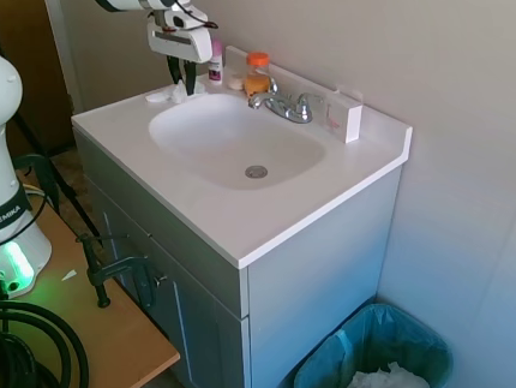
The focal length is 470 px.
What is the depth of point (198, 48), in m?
1.058
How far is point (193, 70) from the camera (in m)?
1.140
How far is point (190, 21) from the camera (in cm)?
103.6
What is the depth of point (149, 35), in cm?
116.4
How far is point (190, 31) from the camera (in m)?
1.045
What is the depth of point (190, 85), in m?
1.154
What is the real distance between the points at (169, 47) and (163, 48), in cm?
2.7
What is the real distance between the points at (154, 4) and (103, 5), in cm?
11.0
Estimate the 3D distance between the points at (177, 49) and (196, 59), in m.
0.069
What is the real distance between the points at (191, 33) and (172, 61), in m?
0.141
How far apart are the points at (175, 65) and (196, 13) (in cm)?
15.9
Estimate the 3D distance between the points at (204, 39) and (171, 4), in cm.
11.4
